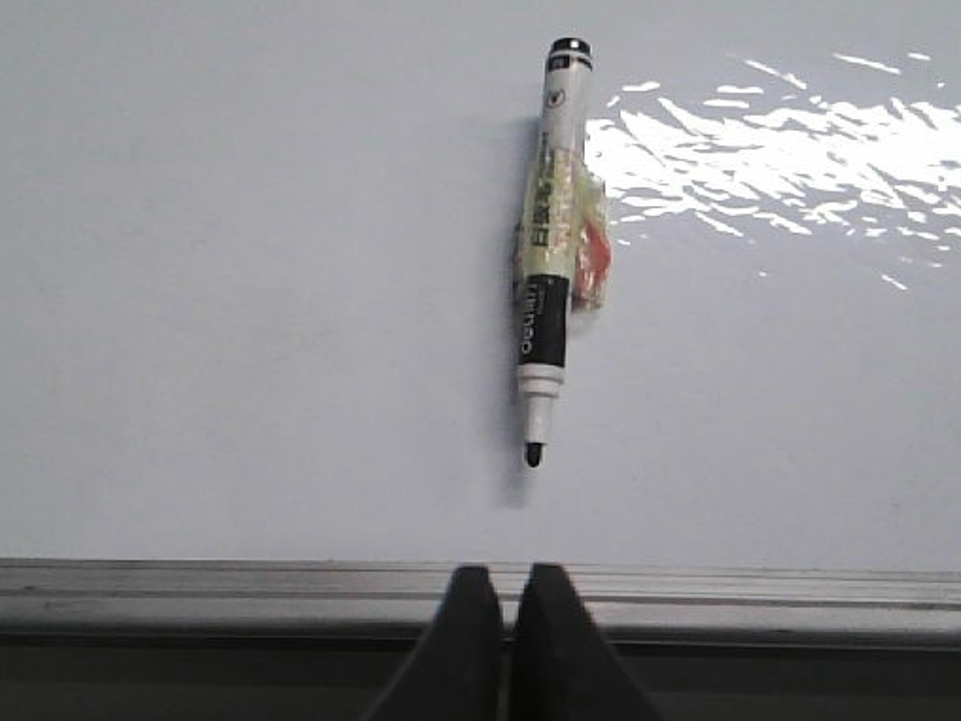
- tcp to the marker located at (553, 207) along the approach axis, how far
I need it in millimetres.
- 185 mm ahead.
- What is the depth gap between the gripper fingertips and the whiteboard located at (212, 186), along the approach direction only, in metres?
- 0.217 m from the fingertips.
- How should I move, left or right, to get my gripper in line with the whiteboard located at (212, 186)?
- Left for the whiteboard located at (212, 186).
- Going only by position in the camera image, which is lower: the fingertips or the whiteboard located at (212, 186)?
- In the camera image, the fingertips appear lower than the whiteboard located at (212, 186).
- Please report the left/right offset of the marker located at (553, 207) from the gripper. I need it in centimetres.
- Probably 1.6 cm right.
